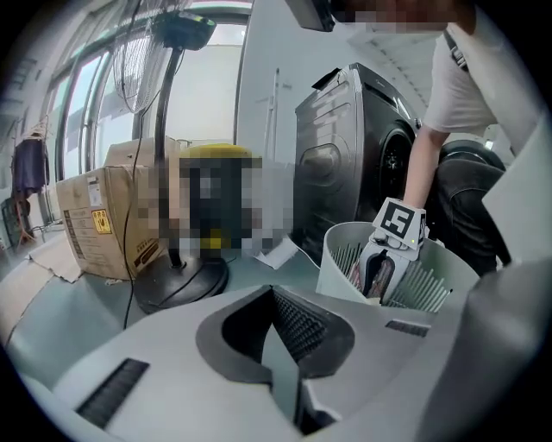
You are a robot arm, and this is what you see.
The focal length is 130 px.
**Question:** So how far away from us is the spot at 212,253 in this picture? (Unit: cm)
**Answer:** Approximately 58.2 cm.

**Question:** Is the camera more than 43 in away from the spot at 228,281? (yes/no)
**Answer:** No

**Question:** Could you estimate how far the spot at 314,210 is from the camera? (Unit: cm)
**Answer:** I'd estimate 59.9 cm.

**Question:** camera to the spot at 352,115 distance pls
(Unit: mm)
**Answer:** Depth: 314 mm.

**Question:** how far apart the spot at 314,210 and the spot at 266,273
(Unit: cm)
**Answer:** I get 36.4 cm.

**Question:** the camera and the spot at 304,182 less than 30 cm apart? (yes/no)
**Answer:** No

